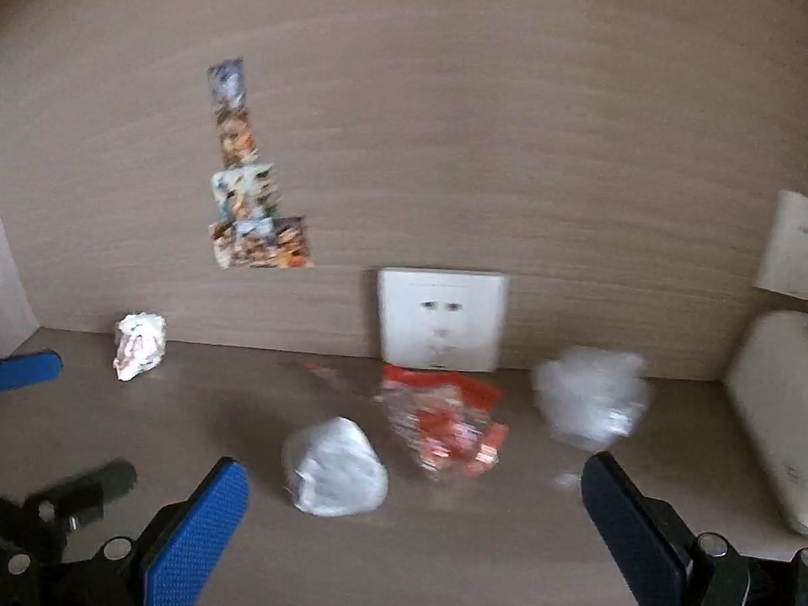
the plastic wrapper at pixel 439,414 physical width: 72 mm
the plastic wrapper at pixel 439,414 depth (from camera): 248 mm
